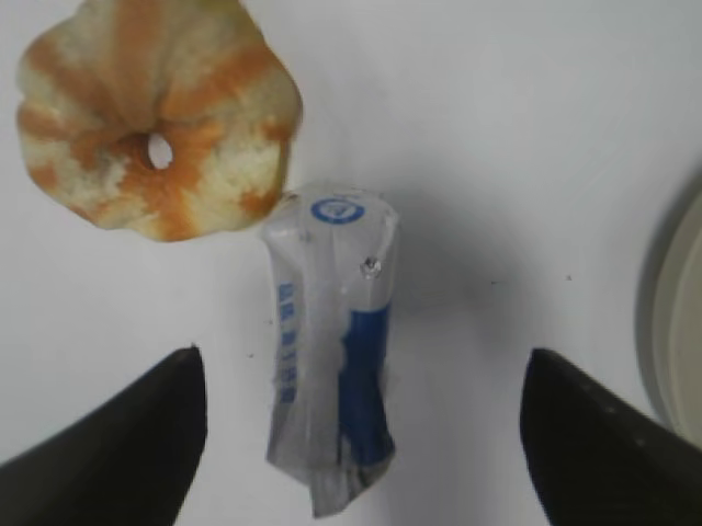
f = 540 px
fingertips to the milk at (x=335, y=351): left 0.7 centimeters, up 0.2 centimeters and forward 1.4 centimeters
